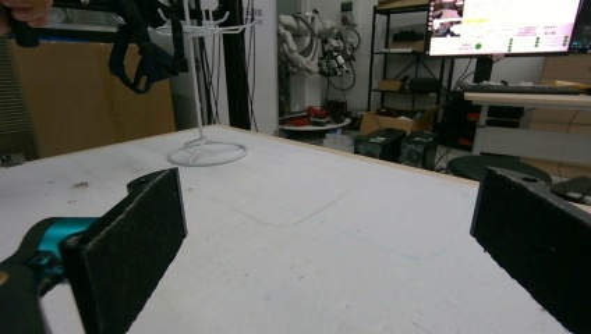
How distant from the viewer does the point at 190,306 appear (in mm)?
212

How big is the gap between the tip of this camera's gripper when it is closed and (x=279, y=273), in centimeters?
15.6

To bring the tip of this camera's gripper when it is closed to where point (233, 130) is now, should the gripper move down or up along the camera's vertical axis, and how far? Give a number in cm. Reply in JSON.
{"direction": "up", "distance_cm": 9.3}

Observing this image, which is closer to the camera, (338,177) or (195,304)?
(195,304)

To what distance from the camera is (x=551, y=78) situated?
1943mm

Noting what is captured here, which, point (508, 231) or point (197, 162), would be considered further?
point (197, 162)

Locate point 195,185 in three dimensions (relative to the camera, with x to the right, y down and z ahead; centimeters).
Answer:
(-13.6, 2.7, 41.2)

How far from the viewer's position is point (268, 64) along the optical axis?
2.50m

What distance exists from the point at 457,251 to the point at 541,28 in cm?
160.8

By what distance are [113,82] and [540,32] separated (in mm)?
2149

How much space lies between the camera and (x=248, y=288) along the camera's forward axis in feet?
0.75

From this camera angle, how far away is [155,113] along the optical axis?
187.9 centimetres

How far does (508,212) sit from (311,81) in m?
3.35

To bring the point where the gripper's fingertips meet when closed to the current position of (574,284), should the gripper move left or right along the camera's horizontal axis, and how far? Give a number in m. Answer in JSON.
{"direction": "right", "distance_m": 0.049}

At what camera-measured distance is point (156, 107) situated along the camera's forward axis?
73.82 inches

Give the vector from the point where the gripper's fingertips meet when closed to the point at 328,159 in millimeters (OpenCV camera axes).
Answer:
(45, -18, 396)

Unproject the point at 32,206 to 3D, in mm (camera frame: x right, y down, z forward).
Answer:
(-315, 49, 360)

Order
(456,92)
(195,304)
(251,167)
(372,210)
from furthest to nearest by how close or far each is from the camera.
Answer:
1. (456,92)
2. (251,167)
3. (372,210)
4. (195,304)

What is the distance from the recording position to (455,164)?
1.12 meters

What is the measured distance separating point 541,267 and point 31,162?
681mm

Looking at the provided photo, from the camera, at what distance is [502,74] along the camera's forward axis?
8.180ft

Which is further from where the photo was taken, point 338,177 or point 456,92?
point 456,92

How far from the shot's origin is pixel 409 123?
2.43m

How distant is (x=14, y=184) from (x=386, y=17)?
11.722 ft

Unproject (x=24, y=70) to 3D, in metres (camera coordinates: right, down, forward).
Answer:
(-1.299, -0.460, 1.440)

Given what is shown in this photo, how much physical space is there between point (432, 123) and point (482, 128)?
1.15 metres

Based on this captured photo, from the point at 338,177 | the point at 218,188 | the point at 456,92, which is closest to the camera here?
the point at 218,188
